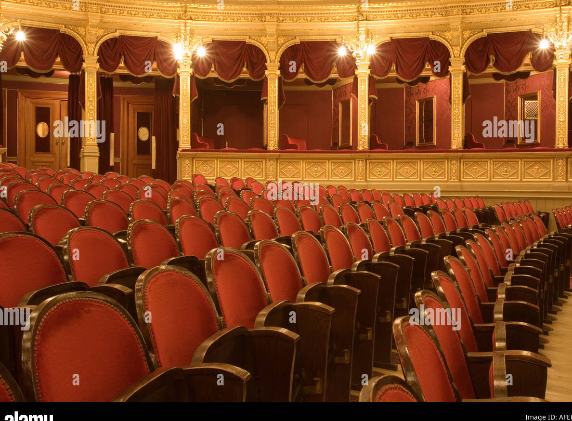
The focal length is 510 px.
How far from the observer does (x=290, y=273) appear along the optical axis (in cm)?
213

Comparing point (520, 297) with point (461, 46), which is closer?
point (520, 297)

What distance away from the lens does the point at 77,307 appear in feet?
3.48

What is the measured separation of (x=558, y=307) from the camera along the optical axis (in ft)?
12.9

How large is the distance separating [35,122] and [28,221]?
10054 millimetres

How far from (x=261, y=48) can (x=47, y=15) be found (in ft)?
11.9

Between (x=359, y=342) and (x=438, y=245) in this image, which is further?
(x=438, y=245)

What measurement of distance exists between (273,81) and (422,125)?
3.67m

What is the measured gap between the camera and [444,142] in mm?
10865

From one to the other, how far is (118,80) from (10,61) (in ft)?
9.39

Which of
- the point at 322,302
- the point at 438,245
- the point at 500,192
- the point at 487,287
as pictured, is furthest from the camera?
the point at 500,192

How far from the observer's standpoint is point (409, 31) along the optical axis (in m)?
8.90

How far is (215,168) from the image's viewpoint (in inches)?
362

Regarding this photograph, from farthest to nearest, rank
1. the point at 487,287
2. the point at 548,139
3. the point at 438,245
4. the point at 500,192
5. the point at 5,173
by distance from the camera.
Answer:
the point at 548,139, the point at 500,192, the point at 5,173, the point at 438,245, the point at 487,287

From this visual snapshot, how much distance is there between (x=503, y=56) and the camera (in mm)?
8557

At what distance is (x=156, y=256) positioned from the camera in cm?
243

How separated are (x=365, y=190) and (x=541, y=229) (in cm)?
245

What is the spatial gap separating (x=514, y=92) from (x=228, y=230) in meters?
9.49

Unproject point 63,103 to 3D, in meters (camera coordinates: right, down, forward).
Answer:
(-4.98, -2.38, 11.55)

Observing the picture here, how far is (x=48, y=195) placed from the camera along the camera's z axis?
3227mm

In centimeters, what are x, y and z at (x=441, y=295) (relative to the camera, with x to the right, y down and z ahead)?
(46, 25, 150)

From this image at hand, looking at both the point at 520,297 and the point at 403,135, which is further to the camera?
the point at 403,135

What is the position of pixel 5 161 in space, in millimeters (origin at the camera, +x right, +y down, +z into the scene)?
(-5520, -969, 10166)
